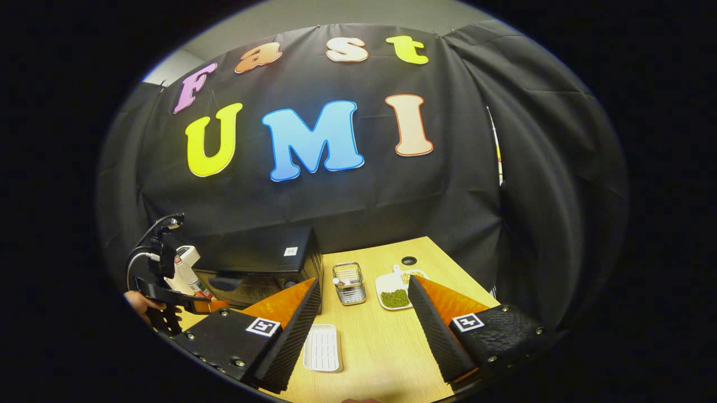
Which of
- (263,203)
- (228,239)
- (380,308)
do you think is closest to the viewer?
(380,308)

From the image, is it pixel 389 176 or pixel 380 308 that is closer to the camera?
pixel 380 308

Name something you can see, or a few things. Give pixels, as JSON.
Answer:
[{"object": "white tray", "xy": [323, 348]}]

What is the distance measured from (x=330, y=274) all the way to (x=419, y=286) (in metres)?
0.507

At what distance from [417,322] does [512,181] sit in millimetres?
640

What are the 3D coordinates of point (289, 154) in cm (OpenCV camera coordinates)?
(-25.1, -20.8, 58.8)

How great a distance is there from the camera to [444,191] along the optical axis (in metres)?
0.689

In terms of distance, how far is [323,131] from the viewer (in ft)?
1.923

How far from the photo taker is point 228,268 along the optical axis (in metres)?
0.324

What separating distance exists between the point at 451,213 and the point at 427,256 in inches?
10.14

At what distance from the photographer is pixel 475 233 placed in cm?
66.4

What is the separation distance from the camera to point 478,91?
1.723ft

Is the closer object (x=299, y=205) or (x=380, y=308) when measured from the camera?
(x=380, y=308)

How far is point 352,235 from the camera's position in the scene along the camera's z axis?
0.691 metres

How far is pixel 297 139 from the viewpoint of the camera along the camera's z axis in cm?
57.8

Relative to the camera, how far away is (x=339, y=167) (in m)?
0.628

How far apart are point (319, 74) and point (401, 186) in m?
0.629

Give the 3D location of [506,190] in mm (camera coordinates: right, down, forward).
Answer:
(597, -70, 549)
